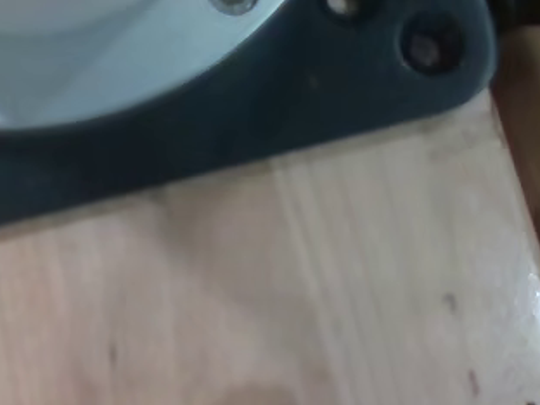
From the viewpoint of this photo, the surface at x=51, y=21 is 12.5 cm away.
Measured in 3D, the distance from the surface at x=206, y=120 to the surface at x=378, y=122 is 3.5 cm.
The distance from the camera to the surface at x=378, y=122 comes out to 18.5 cm.
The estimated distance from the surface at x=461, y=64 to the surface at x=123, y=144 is 6.4 cm.
